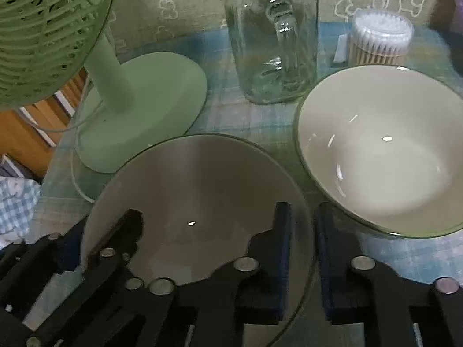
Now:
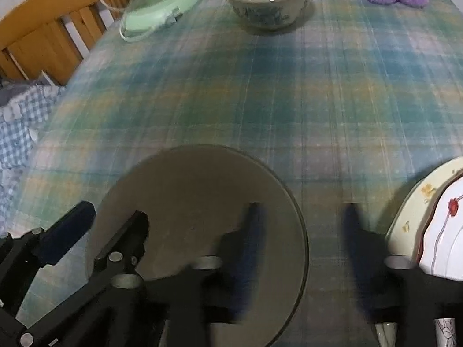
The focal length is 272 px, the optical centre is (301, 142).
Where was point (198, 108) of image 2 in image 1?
out of view
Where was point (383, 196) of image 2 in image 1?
out of view
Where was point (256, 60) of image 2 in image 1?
hidden
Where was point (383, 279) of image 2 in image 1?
on the gripper
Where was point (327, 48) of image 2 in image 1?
out of view
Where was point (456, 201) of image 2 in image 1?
out of view
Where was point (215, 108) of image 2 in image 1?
out of view
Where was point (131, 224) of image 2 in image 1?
on the gripper
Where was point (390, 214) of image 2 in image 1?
out of view
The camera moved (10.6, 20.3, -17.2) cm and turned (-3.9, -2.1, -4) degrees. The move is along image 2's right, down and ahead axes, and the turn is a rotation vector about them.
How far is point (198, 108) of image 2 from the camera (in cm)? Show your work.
Same point in image 1: out of view, so can't triangulate
Depth ≈ 28.3 cm
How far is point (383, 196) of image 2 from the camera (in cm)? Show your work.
Same point in image 1: out of view, so can't triangulate
Depth ≈ 22.4 cm
